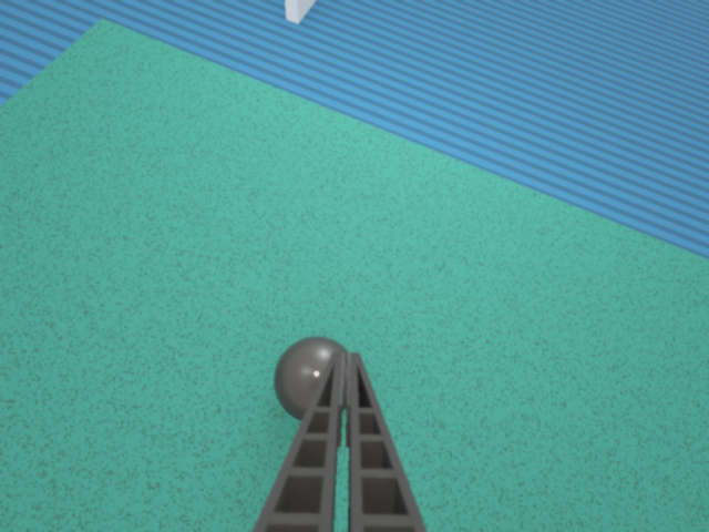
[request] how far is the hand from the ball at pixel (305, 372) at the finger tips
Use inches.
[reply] Around 3.0 inches to the ball at pixel (305, 372).
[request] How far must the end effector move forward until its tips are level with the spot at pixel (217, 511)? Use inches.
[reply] 2.2 inches along the approach axis.
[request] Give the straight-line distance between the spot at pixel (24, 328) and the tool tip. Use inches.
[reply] 8.8 inches.
